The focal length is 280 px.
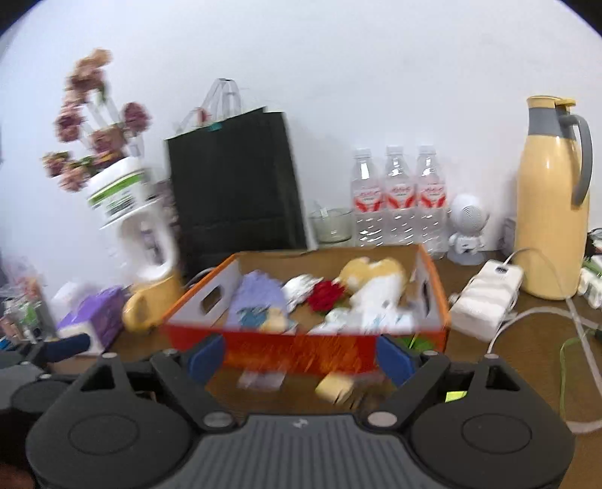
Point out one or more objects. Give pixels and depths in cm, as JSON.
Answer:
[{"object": "bench", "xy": [526, 338], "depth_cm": 25.5}]

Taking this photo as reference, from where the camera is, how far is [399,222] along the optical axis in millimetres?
497

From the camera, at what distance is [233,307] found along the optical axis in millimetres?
434

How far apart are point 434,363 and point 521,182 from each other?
1.365 feet

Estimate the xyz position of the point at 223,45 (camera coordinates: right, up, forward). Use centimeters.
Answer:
(-17.1, 49.7, 45.0)

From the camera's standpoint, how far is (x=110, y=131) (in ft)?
1.332

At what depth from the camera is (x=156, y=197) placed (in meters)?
0.409

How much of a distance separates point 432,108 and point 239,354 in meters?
0.531

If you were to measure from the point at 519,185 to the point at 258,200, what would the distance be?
17.74 inches

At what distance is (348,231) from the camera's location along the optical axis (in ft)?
1.749

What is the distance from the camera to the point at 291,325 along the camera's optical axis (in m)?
0.360

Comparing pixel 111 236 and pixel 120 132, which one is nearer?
pixel 111 236

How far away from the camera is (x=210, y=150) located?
47.6 centimetres

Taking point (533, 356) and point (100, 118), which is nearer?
point (533, 356)

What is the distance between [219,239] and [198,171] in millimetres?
143

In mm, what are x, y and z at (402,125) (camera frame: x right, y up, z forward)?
(194, 278, 460)

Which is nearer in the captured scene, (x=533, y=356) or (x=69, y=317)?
(x=533, y=356)

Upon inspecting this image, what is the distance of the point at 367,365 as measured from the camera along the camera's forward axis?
0.837 ft
